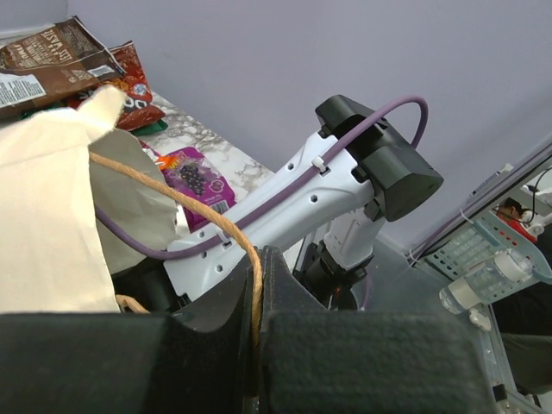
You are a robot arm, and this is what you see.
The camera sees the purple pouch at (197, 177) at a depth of 0.590 m.
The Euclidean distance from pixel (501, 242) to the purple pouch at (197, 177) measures 0.731 m.
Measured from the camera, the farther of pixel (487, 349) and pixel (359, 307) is pixel (487, 349).
